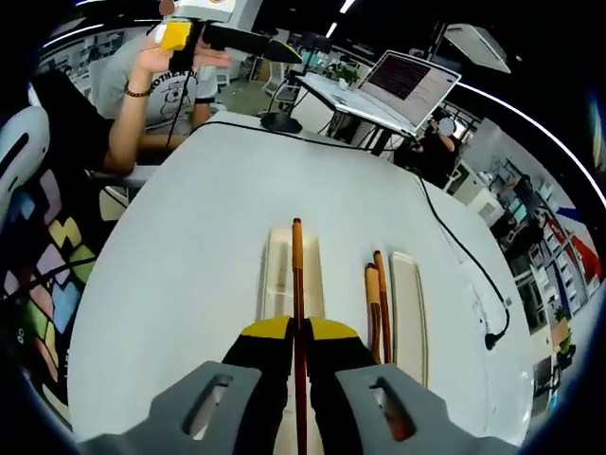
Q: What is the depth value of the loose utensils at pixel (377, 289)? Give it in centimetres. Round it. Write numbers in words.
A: twenty-one centimetres
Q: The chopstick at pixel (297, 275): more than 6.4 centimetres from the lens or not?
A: yes
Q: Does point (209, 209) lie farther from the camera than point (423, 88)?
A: no
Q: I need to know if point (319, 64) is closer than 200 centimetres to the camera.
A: no
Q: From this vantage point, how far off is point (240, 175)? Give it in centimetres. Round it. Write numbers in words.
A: twenty-seven centimetres
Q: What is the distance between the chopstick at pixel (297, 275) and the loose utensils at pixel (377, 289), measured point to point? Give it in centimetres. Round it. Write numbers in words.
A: eleven centimetres
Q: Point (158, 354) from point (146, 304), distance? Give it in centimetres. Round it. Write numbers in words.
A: five centimetres
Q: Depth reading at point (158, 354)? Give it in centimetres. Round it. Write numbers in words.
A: ten centimetres
